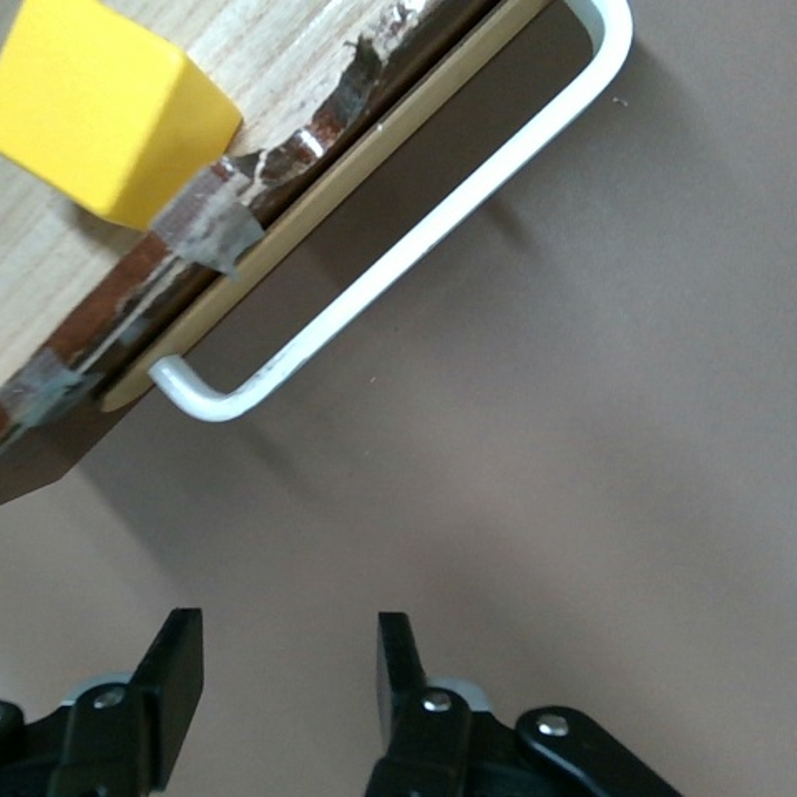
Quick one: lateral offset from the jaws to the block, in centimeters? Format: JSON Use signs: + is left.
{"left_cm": 5.3}

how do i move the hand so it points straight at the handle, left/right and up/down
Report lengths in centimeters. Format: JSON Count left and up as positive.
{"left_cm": 0.3, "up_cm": 7.1}

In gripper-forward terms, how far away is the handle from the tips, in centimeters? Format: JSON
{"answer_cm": 3.4}

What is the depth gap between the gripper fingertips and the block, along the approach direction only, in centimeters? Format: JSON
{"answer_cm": 2.3}

